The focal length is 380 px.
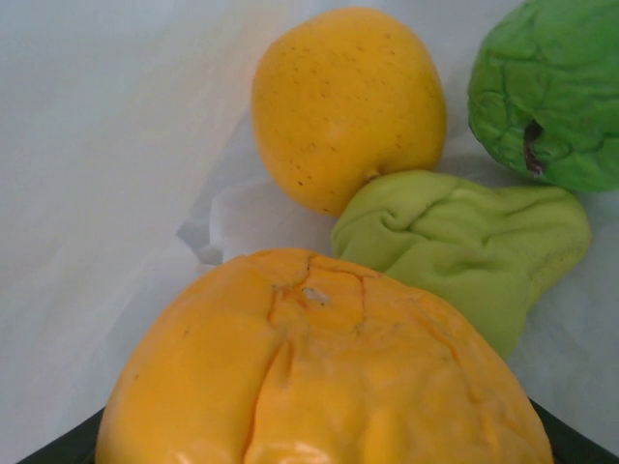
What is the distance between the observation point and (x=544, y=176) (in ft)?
0.401

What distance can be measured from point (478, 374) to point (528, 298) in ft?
0.167

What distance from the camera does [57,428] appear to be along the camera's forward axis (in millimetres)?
204

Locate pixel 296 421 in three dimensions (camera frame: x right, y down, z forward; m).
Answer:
(-0.003, 0.031, 0.061)

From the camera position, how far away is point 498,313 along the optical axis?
105 millimetres

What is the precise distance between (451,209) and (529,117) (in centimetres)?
3.7

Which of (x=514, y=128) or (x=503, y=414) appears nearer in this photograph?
(x=503, y=414)

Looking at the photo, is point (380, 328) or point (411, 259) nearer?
point (380, 328)

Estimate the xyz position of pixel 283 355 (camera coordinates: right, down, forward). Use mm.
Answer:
(-5, 23, 69)

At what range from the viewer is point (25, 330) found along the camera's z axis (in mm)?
246

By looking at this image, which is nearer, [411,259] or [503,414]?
[503,414]

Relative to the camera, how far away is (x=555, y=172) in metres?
0.118

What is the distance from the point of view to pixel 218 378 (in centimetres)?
6.4

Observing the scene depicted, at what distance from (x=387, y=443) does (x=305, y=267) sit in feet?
0.140

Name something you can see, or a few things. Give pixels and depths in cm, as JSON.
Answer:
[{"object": "yellow-orange toy fruit", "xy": [319, 367], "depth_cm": 6.9}]

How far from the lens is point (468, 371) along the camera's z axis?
0.239 feet

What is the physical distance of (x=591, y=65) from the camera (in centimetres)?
9.6
